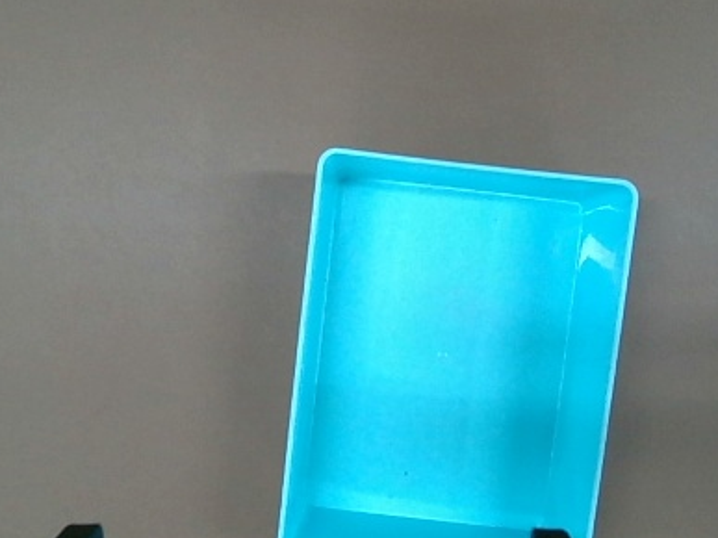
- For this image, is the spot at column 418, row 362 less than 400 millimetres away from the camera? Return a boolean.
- false
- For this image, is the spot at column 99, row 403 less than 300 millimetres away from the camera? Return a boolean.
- false
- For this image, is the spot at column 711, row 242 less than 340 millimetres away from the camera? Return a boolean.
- false
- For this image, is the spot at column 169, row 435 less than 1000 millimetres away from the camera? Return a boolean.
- true
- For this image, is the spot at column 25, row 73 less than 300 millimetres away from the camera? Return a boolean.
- false
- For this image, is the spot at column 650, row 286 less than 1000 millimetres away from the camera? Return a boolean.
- true
